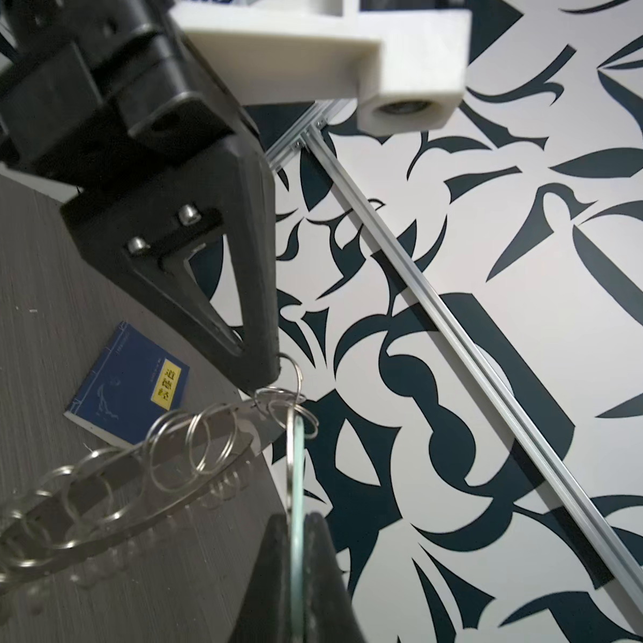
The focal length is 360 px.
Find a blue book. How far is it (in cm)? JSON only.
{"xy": [134, 384], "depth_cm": 51.1}
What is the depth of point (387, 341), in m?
0.655
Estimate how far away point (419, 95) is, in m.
0.106
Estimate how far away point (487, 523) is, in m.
0.535
